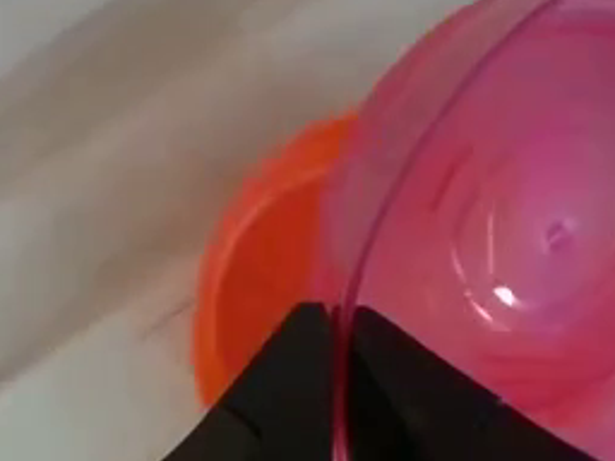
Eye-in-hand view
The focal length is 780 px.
| the spot at (551, 80) depth value (centimetres) | 13.9 |
| distance between the spot at (551, 80) and the spot at (366, 87) (centimetres) | 11.6 |
| the spot at (460, 459) z distance from camera (centimetres) | 6.7 |
| the spot at (287, 406) camera range (centimetres) | 7.5 |
| the spot at (366, 87) z distance from camera (centimetres) | 25.0 |
